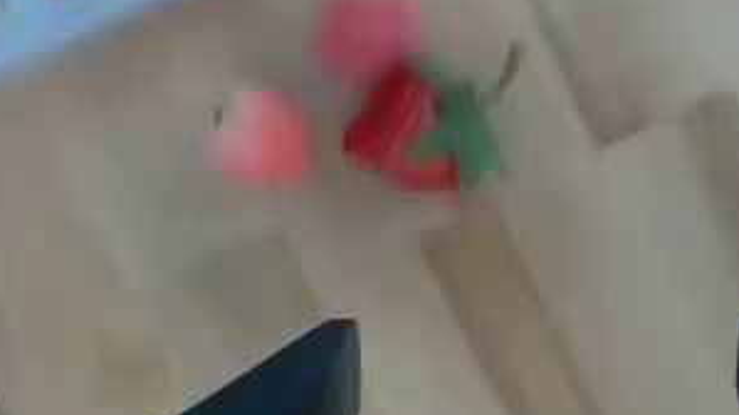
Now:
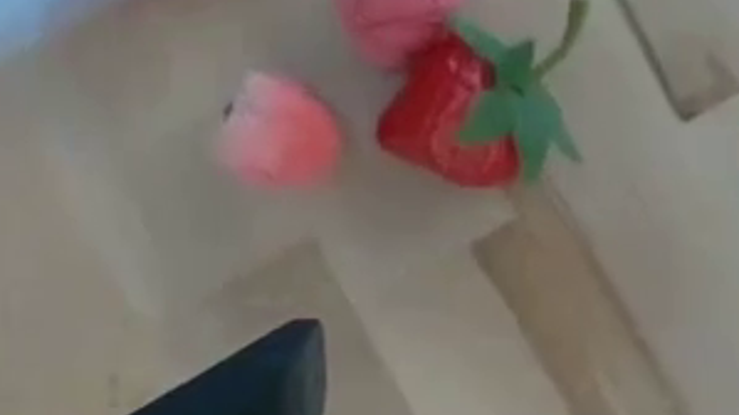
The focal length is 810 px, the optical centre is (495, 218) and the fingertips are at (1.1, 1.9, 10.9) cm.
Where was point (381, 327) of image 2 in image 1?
[335, 304]
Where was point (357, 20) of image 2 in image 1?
[330, 49]
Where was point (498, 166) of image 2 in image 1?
[442, 177]
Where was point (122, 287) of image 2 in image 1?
[114, 262]
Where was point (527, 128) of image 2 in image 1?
[468, 147]
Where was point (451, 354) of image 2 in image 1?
[393, 331]
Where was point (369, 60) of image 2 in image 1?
[338, 81]
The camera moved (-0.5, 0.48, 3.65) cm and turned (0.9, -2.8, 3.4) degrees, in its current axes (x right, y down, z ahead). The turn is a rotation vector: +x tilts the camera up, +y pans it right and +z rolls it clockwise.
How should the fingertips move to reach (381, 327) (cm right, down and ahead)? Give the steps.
In image 1: (335, 304)
Lens distortion: small
Corrected for the turn = (335, 304) rotated by (-0.9, 2.8, -3.4) degrees = (381, 324)
Parallax in y = 324 − 327 = -3 px, too small to triangulate
Estimated depth ≈ 18.7 cm
Right of the camera = (x − centre x) × depth ÷ focal length = (381 − 495) × 18.7 ÷ 810 = -2.6 cm
Down from the camera = (y − centre y) × depth ÷ focal length = (327 − 218) × 18.7 ÷ 810 = 2.5 cm
Offset = (right, down, depth) − fingertips = (-2.6, 2.5, 18.7) − (1.1, 1.9, 10.9) = (-3.7, 0.6, 7.8) cm
If I closed now, would that point be between the fingertips? no
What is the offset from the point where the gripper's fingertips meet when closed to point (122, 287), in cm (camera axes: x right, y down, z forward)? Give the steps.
In image 1: (114, 262)
Lens distortion: small
Corrected for the turn = (114, 262) rotated by (-0.9, 2.8, -3.4) degrees = (164, 295)
Parallax in x = 164 − 122 = 42 px
Pixels from centre = 164 − 495 = -331 px
Depth = (focal length × move right − pixels from centre × move ahead) ÷ parallax = (810 × (-0.5) − (-331) × 3.65) ÷ 42 = (-405 − (-1208.15)) ÷ 42 = 803.15 ÷ 42 = 19.1 cm
Right of the camera = (x − centre x) × depth ÷ focal length = (122 − 495) × 19.1 ÷ 810 = -8.8 cm
Down from the camera = (y − centre y) × depth ÷ focal length = (287 − 218) × 19.1 ÷ 810 = 1.6 cm
Offset = (right, down, depth) − fingertips = (-8.8, 1.6, 19.1) − (1.1, 1.9, 10.9) = (-9.9, -0.3, 8.2) cm
If I closed now, would that point be between the fingertips? no
